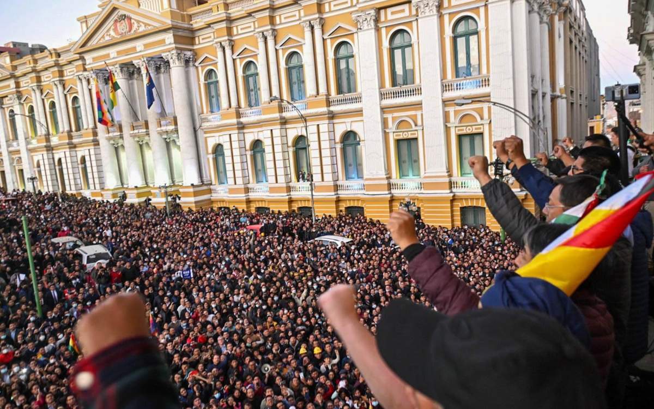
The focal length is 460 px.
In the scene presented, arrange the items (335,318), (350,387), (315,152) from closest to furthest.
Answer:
(335,318), (350,387), (315,152)

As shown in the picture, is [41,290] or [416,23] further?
[416,23]

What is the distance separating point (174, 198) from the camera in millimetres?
31469

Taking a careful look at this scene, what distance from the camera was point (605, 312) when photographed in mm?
2195

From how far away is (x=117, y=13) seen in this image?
31.0 metres

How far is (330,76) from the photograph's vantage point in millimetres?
26031

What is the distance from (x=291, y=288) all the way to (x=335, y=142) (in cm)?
1426

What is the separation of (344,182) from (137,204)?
16.1 meters

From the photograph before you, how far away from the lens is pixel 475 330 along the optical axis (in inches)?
44.5

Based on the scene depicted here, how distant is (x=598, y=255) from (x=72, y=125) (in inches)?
1723

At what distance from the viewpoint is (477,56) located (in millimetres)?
22094

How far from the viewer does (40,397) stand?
28.0ft

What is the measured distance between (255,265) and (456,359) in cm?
1590

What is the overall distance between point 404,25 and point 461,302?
23503mm

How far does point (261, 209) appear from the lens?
29.3 m

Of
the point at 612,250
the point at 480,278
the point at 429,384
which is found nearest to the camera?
the point at 429,384

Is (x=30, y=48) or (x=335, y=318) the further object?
(x=30, y=48)

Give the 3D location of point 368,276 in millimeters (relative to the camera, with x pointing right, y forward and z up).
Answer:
(1243, 14008, -2165)

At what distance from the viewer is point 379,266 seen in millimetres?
14711

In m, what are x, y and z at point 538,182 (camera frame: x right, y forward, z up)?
(1.79, 3.94, 0.19)

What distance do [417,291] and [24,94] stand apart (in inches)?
1748

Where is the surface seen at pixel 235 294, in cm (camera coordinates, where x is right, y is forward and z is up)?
(-262, 1330, -257)

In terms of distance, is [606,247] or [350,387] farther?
[350,387]
